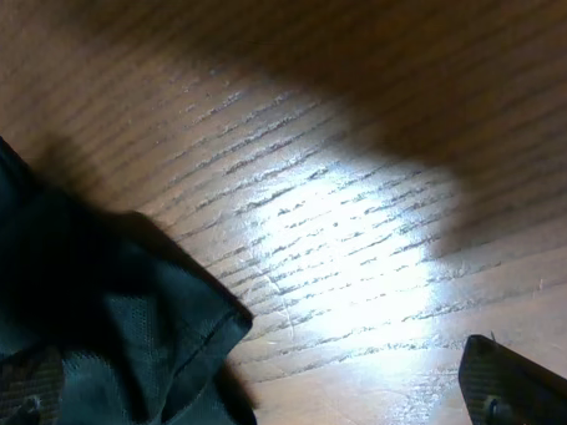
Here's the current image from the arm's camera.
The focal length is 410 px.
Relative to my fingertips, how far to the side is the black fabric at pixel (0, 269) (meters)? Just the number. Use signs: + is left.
+0.075

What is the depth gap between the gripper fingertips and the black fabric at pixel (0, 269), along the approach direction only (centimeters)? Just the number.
2.8

